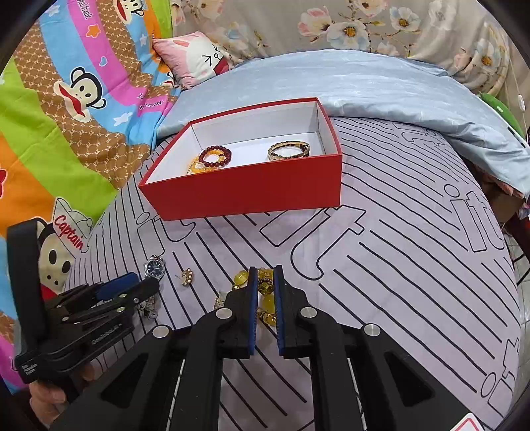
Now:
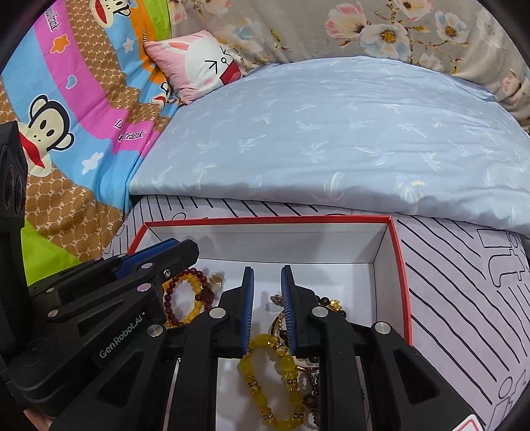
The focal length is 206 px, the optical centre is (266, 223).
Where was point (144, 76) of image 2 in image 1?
[153, 66]
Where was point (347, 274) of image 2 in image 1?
[304, 135]
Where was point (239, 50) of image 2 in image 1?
[227, 48]
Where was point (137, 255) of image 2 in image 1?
moved
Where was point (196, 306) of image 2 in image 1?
[220, 158]
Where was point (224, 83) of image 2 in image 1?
[217, 73]
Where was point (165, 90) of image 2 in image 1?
[171, 77]
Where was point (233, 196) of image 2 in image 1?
hidden
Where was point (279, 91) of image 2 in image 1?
[262, 74]
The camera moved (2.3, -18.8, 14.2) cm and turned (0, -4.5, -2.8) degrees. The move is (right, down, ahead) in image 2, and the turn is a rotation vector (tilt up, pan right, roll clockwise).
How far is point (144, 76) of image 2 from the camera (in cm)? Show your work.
Same point in image 1: (153, 66)
Lens distortion: too large to triangulate
Depth by eye ≈ 48.9 cm
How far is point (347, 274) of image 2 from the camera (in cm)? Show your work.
Same point in image 1: (304, 135)
Lens distortion: too large to triangulate
Depth by eye ≈ 17.0 cm
